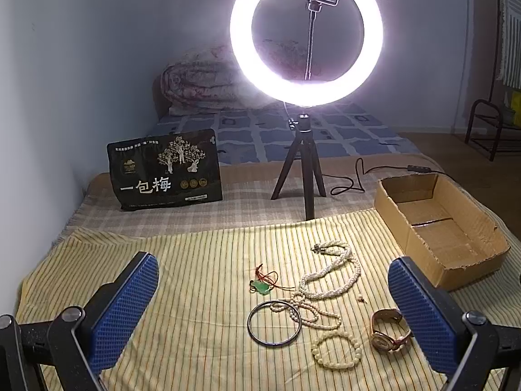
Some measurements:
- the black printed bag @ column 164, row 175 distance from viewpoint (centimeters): 55
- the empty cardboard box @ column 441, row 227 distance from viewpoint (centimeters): 47
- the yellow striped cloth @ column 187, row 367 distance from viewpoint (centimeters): 27
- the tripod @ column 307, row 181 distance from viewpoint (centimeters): 52
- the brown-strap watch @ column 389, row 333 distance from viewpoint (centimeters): 30
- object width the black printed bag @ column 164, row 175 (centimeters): 15
